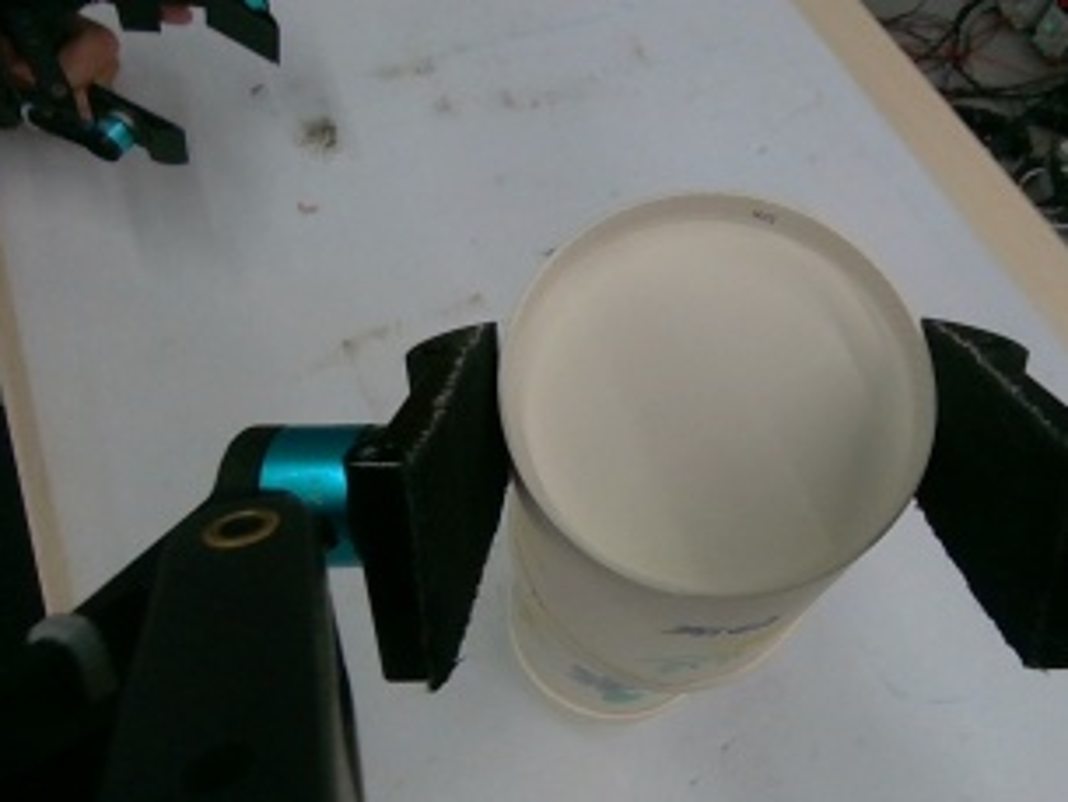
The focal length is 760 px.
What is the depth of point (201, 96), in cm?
44.0
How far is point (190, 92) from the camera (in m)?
0.44
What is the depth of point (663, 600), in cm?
9.3
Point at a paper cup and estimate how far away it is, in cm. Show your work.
Pixel: (716, 393)
Edge pixels: (516, 463), (928, 438)
Apparent size = √((928 − 516)² + (463 − 438)²) = 413 px
Real size ≈ 5.3 cm
Depth = focal length × real size / apparent size = 760 × 5.3 / 413 = 9.8 cm
